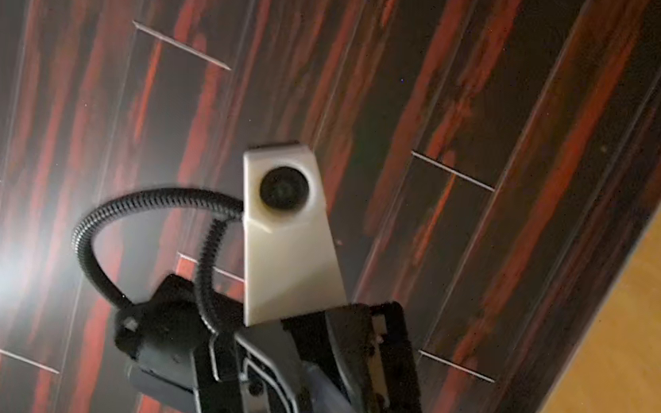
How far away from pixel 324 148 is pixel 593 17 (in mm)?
337

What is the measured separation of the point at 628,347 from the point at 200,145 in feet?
1.766

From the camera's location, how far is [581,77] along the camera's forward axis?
1.989 ft

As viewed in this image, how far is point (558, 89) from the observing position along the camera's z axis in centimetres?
61.3

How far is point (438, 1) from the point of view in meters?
0.613

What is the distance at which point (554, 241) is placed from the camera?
2.156 ft

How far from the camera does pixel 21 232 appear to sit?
76.9 cm

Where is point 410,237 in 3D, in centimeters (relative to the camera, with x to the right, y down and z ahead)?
(10.7, 3.9, 68.6)

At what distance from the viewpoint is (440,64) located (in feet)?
2.060

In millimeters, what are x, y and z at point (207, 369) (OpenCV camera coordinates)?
(-56, 73, 254)

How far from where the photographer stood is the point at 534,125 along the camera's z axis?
627mm

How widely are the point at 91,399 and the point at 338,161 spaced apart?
51.5 centimetres

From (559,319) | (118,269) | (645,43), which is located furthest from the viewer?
(118,269)

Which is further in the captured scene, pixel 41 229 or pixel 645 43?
pixel 41 229

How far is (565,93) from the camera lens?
613 millimetres

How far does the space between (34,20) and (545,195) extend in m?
0.642

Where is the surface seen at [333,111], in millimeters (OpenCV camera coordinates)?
(8, -104, 662)

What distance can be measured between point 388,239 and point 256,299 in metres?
0.467

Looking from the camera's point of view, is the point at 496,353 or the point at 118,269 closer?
the point at 496,353

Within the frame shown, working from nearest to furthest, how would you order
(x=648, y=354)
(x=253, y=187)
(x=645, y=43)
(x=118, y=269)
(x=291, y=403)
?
(x=291, y=403) < (x=253, y=187) < (x=648, y=354) < (x=645, y=43) < (x=118, y=269)

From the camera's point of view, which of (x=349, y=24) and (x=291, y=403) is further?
(x=349, y=24)

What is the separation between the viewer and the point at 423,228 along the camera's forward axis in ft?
2.231

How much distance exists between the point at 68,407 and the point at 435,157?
0.656 meters
